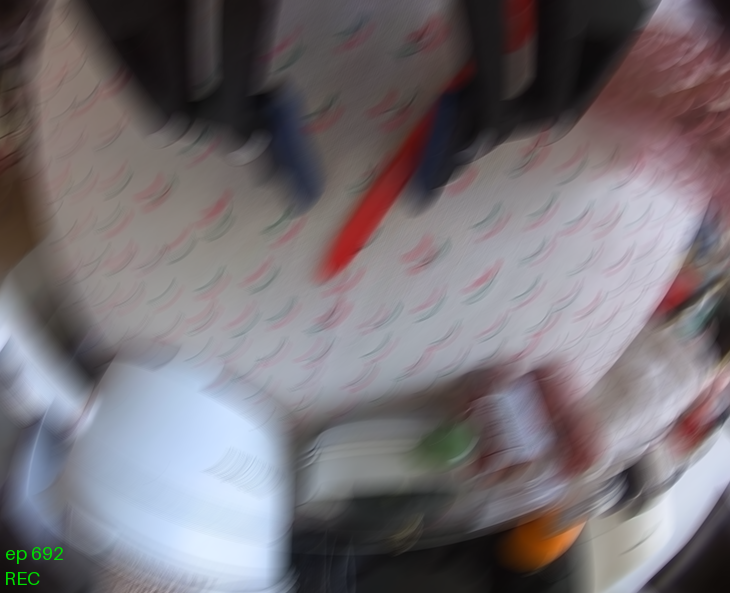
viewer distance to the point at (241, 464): 0.158 metres
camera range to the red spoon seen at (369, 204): 0.118 metres
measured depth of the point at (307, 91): 0.093 metres
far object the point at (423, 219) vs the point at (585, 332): the point at (585, 332)
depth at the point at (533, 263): 0.136 metres
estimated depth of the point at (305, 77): 0.090 metres
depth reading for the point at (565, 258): 0.134 metres
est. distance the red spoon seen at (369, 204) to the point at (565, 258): 0.118 metres
